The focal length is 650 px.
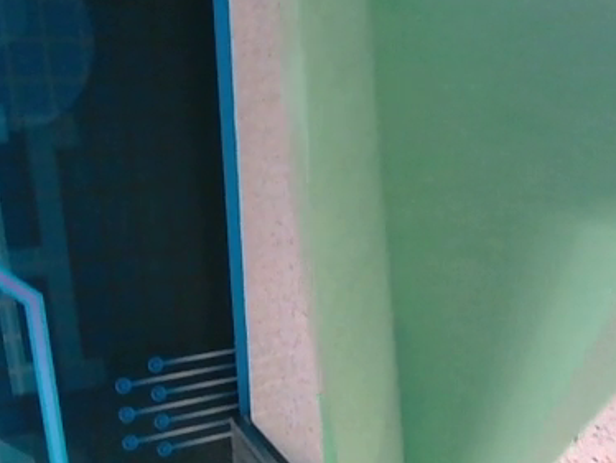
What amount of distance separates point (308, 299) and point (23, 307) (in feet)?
1.09

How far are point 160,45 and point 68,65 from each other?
0.10 meters

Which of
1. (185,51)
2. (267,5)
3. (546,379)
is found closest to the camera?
(546,379)

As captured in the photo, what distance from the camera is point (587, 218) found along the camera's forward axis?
25.9 cm

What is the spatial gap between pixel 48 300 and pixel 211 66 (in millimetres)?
311

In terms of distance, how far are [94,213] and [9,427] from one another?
252 mm

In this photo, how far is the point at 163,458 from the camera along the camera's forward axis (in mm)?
774

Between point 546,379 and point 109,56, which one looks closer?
point 546,379

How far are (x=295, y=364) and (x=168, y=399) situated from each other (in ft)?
0.81

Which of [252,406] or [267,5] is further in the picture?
[252,406]

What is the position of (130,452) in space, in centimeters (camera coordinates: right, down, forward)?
(-21.2, 26.4, 75.6)

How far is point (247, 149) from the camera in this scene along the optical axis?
2.116ft

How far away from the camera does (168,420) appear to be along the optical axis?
0.77m

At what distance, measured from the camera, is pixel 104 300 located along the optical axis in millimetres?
724

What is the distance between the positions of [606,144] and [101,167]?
567 mm

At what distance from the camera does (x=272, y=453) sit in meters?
0.68

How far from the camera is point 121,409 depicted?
745mm

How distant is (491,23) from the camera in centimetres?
28.6

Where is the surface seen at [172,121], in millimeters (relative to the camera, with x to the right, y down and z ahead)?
(-149, -120, 730)

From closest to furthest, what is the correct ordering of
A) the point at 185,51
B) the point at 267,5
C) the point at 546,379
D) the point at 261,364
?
the point at 546,379, the point at 267,5, the point at 261,364, the point at 185,51

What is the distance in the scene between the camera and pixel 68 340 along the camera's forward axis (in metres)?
0.71

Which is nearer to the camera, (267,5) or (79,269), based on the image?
(267,5)

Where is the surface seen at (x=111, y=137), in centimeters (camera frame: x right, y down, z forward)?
(-20.9, -9.8, 70.6)
